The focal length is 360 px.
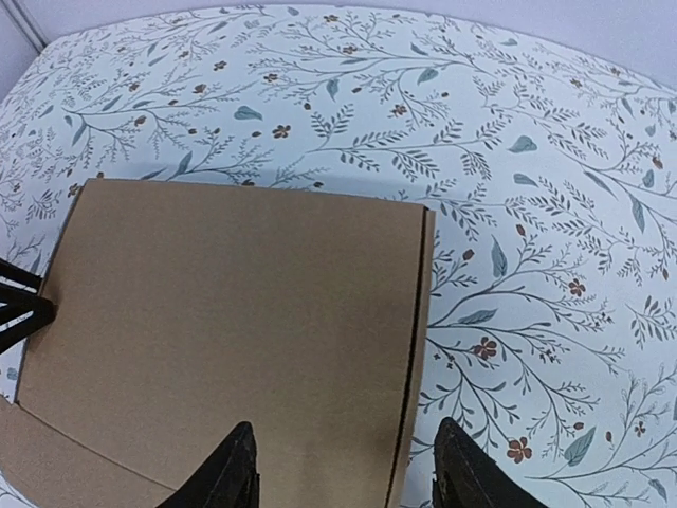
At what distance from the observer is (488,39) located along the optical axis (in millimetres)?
348

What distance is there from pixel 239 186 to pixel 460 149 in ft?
0.61

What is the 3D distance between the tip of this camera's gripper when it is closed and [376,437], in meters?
0.07

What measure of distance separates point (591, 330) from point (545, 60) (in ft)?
1.01

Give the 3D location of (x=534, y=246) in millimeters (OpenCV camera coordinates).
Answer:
(149, -5, 250)

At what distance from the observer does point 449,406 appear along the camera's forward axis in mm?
212

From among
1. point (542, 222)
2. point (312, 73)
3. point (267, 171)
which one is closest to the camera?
point (542, 222)

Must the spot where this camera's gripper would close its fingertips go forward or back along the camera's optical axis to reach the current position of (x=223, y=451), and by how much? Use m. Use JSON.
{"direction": "back", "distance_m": 0.019}

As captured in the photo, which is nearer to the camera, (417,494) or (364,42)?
(417,494)

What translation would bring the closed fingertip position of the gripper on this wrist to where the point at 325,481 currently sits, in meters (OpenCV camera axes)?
(-0.008, 0.057, 0.056)

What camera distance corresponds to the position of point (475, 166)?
0.28 metres

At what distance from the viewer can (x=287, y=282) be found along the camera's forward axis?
19.0 cm

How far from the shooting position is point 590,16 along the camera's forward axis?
11.55 inches

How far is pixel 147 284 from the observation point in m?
0.20

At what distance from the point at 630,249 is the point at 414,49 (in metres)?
0.29

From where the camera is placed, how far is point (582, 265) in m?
0.24

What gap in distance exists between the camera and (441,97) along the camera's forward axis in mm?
312

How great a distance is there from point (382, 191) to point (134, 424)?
23.5 cm

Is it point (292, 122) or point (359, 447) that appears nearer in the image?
point (359, 447)

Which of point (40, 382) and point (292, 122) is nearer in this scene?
point (40, 382)

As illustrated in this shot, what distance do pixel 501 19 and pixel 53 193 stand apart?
0.57 m

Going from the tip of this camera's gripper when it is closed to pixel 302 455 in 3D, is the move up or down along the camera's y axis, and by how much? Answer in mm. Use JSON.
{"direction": "down", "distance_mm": 45}

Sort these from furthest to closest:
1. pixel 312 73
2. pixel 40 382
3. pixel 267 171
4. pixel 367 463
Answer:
pixel 312 73 → pixel 267 171 → pixel 40 382 → pixel 367 463

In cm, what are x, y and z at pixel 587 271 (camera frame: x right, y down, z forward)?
(19.5, 1.5, 23.8)

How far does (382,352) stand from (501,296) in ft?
0.38

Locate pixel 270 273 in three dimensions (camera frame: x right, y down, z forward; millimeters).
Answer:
(-38, 12, 193)

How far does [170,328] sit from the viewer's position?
0.602ft
